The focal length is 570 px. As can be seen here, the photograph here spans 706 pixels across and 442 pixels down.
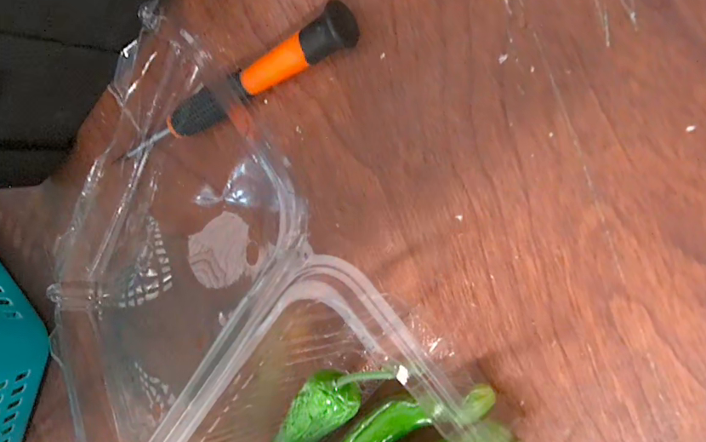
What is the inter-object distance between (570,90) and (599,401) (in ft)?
0.275

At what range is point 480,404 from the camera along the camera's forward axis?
179 mm

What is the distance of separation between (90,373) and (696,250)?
0.291 m

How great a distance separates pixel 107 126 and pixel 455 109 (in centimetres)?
18.1

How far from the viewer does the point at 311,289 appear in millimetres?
220

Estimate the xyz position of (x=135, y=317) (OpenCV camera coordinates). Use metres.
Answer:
(-0.106, 0.046, 0.284)

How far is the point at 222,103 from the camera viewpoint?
237 millimetres

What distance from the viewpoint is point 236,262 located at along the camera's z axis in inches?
9.55

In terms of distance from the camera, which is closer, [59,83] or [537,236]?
[537,236]

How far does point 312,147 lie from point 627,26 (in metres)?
0.110

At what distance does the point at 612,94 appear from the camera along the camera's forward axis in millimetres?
157

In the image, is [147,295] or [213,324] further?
[147,295]

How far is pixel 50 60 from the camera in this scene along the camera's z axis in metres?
0.244

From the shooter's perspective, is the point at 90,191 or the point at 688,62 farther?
the point at 90,191

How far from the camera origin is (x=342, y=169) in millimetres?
209

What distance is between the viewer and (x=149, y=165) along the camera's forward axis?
0.885 feet

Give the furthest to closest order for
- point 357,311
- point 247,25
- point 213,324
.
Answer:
point 213,324, point 247,25, point 357,311

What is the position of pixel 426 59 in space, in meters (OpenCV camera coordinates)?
(0.024, -0.047, 0.189)

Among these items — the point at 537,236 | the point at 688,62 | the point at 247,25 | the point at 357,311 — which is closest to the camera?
the point at 688,62

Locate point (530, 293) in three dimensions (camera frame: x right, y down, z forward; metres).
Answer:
(0.054, 0.021, 0.172)

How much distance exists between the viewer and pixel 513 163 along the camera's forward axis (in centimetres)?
17.3

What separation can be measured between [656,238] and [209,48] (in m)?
0.181

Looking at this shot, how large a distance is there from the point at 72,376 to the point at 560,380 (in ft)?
0.884
